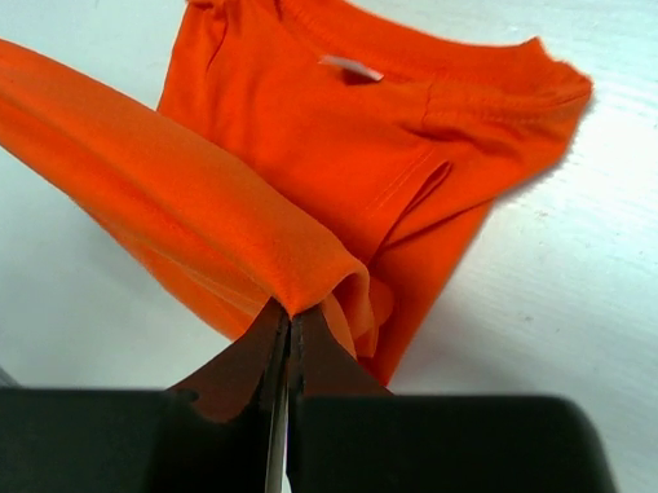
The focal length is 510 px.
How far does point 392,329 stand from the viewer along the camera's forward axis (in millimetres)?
283

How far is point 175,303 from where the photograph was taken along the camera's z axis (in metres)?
0.36

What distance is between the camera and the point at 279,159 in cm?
31.6

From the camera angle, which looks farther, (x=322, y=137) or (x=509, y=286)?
(x=322, y=137)

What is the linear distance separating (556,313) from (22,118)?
0.25 meters

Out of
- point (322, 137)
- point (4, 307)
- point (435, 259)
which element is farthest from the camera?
point (4, 307)

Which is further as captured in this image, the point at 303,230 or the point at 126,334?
the point at 126,334

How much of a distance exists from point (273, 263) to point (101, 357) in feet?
1.08

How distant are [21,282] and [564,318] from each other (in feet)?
1.47

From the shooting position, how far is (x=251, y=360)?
9.2 centimetres

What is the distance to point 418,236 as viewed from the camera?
0.28 meters

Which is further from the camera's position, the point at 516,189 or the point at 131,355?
the point at 131,355

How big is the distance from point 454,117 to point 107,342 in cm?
31.2

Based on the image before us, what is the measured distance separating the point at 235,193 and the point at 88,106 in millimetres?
70

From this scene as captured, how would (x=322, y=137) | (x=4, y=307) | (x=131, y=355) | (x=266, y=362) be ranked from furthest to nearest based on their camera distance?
1. (x=4, y=307)
2. (x=131, y=355)
3. (x=322, y=137)
4. (x=266, y=362)

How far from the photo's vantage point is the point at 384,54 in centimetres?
28.5

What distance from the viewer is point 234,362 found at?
0.09m

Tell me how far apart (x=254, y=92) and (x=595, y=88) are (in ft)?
0.64

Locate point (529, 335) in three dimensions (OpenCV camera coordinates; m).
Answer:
(0.100, 0.044, 0.253)

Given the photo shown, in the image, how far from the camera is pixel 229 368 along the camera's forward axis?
8.8 cm

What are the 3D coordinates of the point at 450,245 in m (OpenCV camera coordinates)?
(0.064, -0.001, 0.267)

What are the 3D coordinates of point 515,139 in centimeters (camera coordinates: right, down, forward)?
(9.1, -5.3, 25.0)

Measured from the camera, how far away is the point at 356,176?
0.954ft
